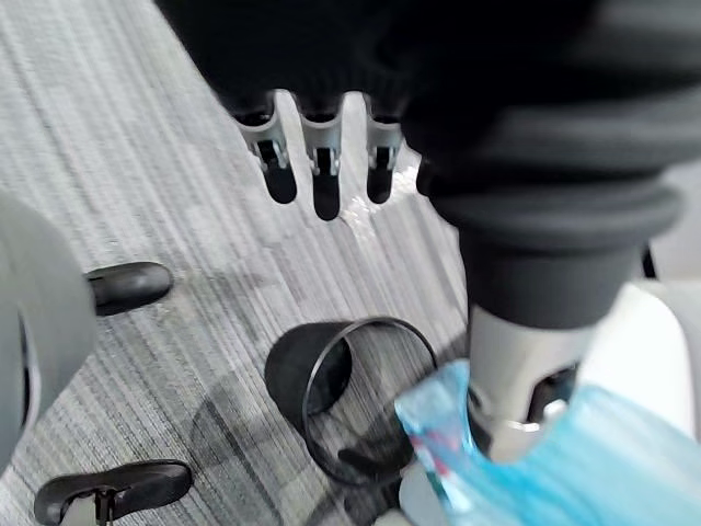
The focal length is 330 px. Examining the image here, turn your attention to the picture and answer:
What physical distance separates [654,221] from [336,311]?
0.640 meters

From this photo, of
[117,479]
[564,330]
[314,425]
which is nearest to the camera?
[564,330]

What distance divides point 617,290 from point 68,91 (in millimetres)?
689

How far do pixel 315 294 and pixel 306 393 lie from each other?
0.861 feet

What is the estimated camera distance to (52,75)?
473mm

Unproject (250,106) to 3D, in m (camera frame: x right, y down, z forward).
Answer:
(-0.034, -0.051, 0.103)

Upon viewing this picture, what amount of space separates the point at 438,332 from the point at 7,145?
84.3 centimetres

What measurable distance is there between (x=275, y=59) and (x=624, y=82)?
58 millimetres

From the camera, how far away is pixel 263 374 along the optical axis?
1.970 feet

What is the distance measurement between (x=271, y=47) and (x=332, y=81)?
0.013 meters

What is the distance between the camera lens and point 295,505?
61.9 cm

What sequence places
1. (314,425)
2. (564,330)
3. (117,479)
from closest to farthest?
(564,330), (117,479), (314,425)

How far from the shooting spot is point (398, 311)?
0.765m

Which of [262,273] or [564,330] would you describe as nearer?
[564,330]

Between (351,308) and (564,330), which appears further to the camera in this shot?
(351,308)

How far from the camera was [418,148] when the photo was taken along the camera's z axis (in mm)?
63

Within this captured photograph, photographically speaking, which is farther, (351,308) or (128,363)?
(351,308)

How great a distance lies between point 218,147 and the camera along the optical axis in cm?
58.1

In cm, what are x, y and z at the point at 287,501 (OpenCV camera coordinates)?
(-13.6, 42.0, 61.2)

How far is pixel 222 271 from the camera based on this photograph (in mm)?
572

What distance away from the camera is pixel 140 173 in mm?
521

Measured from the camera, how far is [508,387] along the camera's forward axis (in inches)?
3.09

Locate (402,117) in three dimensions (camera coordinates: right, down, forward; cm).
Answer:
(0.8, -3.0, 6.4)
